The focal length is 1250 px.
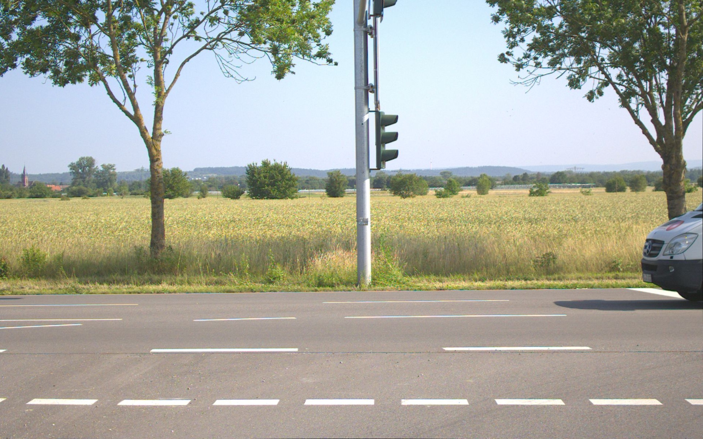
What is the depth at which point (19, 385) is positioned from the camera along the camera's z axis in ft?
33.5

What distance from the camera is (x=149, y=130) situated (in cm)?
3295

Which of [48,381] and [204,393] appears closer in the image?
[204,393]

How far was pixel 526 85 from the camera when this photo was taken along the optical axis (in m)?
34.3

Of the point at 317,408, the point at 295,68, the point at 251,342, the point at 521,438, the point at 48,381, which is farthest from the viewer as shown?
the point at 295,68

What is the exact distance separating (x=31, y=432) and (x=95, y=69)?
1171 inches

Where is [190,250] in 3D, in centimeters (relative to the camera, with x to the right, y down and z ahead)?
(-449, 100, 3537)

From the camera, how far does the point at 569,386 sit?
33.6 feet

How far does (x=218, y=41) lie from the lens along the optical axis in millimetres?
32437

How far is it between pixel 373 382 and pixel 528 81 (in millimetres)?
24773

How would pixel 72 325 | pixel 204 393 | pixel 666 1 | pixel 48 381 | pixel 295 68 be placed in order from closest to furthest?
pixel 204 393
pixel 48 381
pixel 72 325
pixel 666 1
pixel 295 68

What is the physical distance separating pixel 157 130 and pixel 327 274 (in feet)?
27.5

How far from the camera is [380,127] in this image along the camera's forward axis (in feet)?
82.2

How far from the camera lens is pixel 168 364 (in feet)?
38.9

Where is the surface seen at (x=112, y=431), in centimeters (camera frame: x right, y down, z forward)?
(-157, 143, 831)

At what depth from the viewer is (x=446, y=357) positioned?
12253 mm

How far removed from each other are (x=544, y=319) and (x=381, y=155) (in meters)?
9.13

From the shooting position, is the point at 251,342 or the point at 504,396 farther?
the point at 251,342

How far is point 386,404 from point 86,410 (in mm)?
2203

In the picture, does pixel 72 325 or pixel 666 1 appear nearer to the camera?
pixel 72 325

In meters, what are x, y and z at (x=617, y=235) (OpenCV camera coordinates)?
(8.33, 0.63, 39.04)

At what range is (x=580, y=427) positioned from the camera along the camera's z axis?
27.6 ft

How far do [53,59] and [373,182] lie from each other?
1412 cm
